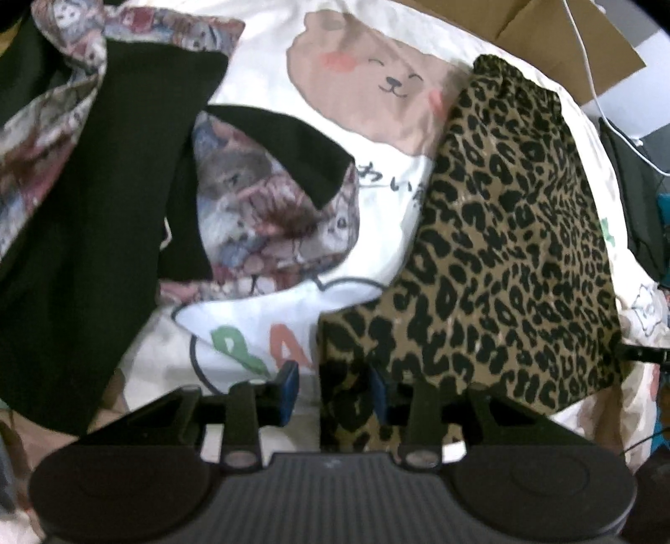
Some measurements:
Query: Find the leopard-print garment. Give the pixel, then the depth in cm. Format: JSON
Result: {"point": [502, 234], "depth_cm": 23}
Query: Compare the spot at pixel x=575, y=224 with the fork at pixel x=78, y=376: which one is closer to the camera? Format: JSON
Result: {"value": null}
